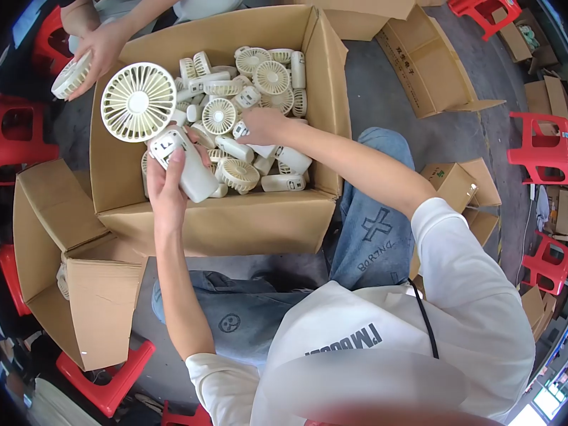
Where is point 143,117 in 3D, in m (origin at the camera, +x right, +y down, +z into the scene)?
(-0.151, -0.101, 0.181)

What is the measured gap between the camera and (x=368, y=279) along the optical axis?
1.186 ft

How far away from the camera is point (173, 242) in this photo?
267mm

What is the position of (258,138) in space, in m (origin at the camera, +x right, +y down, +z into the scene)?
(-0.047, -0.136, 0.384)

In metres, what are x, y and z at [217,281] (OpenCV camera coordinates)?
(-0.133, 0.136, 0.405)

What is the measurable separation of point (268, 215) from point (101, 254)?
1.639 feet

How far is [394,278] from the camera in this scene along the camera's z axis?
1.167 feet

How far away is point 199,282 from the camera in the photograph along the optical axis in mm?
361

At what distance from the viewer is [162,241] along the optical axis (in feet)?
0.838

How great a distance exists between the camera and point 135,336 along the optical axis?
0.728 metres

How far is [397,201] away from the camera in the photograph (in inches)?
11.09

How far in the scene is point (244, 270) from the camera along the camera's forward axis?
700mm

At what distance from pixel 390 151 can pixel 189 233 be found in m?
0.397

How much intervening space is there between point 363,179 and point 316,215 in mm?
119

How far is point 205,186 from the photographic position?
0.881 feet

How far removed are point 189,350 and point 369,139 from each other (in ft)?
1.505

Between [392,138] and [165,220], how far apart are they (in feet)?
1.196
